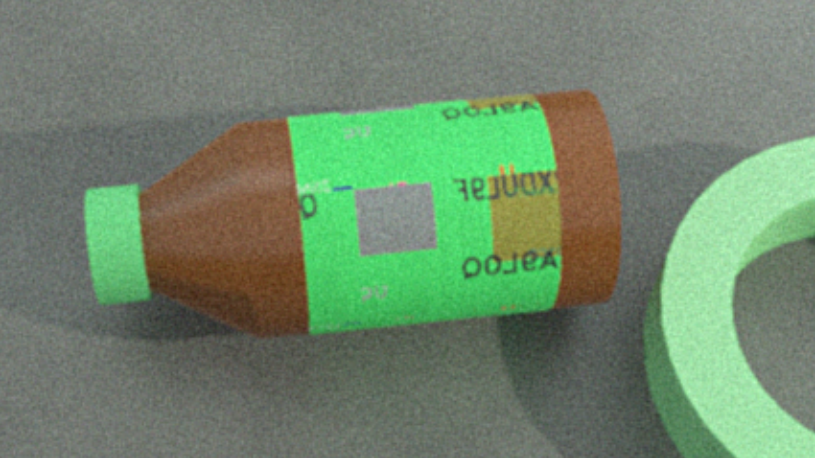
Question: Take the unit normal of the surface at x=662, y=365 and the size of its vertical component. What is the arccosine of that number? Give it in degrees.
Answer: 89

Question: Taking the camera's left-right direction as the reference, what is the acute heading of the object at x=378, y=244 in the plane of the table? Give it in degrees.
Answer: 8

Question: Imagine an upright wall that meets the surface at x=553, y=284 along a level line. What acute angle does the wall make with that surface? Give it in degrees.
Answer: 12

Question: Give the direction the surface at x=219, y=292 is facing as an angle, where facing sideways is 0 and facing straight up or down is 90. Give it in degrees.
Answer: 19

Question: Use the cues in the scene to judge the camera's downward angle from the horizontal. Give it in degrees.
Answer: 60

